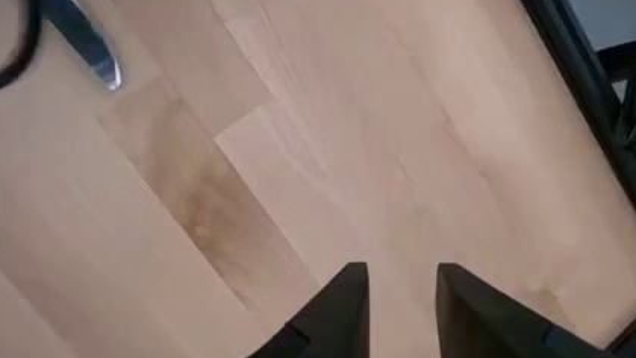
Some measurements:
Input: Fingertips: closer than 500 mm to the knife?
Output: yes
